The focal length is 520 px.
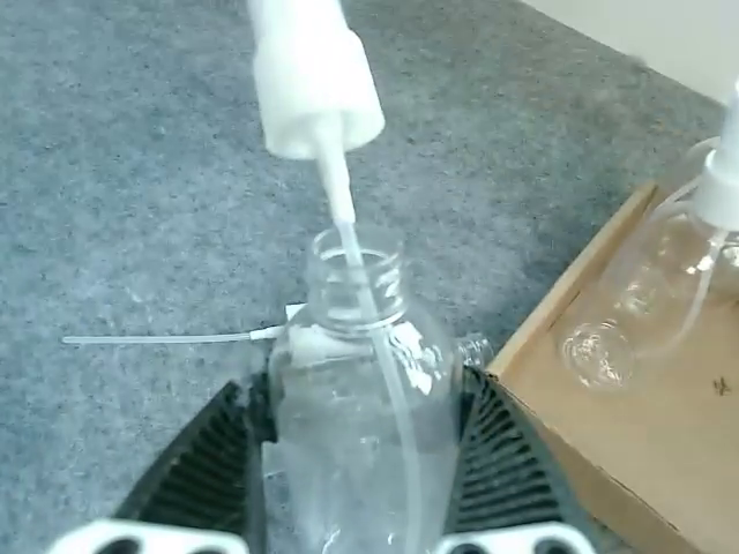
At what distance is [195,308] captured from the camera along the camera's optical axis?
0.841 ft

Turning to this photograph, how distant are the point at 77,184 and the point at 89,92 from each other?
8.8 cm

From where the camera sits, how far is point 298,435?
0.391 ft

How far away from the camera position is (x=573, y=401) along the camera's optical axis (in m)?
0.236

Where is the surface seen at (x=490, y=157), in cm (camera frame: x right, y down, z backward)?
(6.8, -7.6, -33.0)

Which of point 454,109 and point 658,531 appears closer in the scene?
point 658,531

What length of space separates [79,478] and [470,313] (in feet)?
0.606

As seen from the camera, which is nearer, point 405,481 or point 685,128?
point 405,481

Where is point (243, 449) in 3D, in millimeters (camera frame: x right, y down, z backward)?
(-26, 32, -97)

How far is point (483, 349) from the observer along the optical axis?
244 mm

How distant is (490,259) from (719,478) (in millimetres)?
141

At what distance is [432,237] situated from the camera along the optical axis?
290mm

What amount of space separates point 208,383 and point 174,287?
0.058 metres

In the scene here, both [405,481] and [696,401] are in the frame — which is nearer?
[405,481]

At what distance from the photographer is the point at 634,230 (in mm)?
254

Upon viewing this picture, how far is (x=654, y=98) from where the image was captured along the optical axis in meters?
0.375

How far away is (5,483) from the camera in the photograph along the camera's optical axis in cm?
20.5
